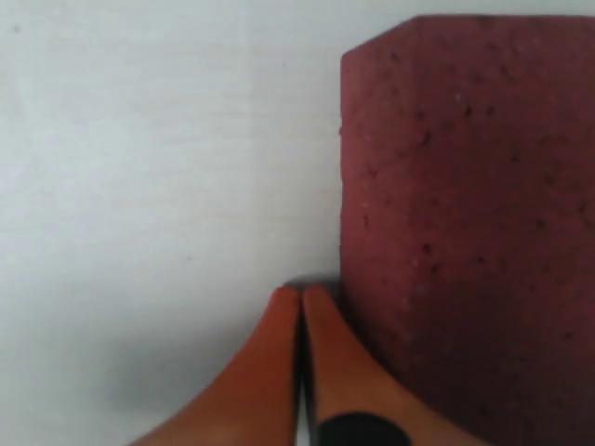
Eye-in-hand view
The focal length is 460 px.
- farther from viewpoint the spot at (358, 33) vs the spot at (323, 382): The spot at (358, 33).
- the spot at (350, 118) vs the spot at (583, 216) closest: The spot at (583, 216).
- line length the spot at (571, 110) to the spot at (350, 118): 4.4 centimeters.
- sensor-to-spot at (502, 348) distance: 9.0 centimeters.
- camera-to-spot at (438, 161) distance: 8.3 centimeters.
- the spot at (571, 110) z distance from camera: 8.4 centimeters.
